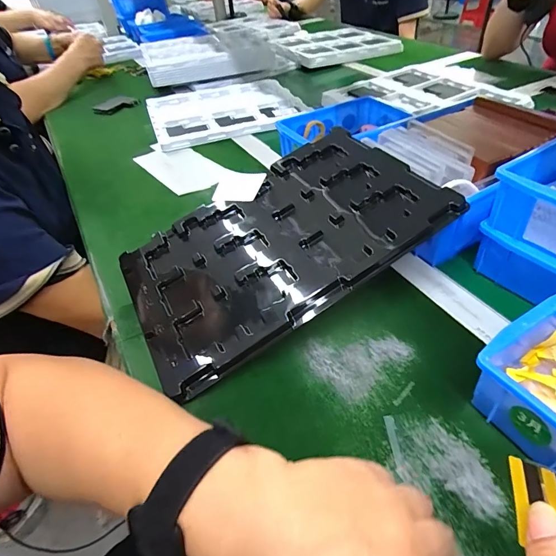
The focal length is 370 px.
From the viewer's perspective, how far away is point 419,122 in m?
0.51

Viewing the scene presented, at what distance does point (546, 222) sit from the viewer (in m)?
0.32

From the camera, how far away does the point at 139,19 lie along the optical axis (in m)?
1.54

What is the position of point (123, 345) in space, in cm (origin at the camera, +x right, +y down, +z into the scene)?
(-15.6, 6.9, 38.5)

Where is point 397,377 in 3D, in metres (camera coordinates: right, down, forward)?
(0.105, 0.087, 0.321)

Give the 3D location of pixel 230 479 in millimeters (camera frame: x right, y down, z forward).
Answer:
(-23, 97, 179)

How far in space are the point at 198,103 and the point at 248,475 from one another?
36.56 inches

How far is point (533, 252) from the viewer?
1.097 feet

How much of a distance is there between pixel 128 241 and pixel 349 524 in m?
0.42

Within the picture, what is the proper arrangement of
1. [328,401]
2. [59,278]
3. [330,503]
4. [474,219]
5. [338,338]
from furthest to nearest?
1. [59,278]
2. [474,219]
3. [338,338]
4. [328,401]
5. [330,503]

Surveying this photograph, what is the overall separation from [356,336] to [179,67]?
2.879ft

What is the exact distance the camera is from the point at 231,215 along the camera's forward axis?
0.46 meters

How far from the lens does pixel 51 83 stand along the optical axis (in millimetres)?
1049

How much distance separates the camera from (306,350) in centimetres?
34.9

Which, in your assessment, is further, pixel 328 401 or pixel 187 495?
pixel 328 401

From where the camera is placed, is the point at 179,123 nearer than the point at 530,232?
No

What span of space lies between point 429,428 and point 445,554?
11.2 centimetres

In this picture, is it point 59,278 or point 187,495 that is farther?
point 59,278

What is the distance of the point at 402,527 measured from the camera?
0.17 metres

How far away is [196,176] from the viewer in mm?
712

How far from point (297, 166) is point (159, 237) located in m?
0.19

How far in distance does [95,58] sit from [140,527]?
1301 millimetres

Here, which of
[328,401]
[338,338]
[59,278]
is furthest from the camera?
[59,278]
